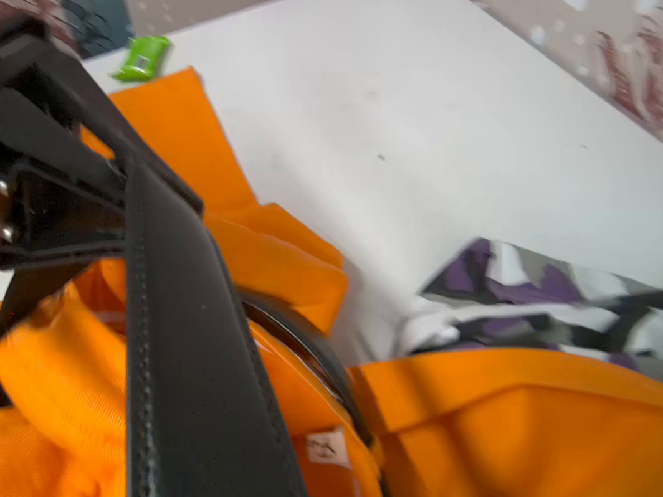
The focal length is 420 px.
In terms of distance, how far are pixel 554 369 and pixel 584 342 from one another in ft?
0.123

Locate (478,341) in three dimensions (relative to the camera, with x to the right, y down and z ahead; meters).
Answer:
(0.089, 0.056, 0.288)

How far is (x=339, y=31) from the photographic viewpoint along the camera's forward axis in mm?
601

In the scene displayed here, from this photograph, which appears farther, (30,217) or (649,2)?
(649,2)

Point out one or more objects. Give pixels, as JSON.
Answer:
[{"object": "black belt", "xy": [200, 364]}]

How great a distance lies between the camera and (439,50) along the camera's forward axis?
0.590m

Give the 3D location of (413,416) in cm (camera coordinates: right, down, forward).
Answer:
(4.7, 9.5, 26.5)

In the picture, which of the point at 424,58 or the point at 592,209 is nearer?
the point at 592,209

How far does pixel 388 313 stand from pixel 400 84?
292mm

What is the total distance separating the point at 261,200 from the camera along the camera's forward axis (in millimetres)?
425

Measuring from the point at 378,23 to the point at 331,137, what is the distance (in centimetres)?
22.1

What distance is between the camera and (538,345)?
0.282 meters

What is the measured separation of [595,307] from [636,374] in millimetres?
44

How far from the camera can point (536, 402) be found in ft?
0.829

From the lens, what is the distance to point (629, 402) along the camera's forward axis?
0.256 meters

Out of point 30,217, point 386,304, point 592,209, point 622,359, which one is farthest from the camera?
point 592,209

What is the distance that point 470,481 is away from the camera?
24.5 cm

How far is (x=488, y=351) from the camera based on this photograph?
27.3 cm
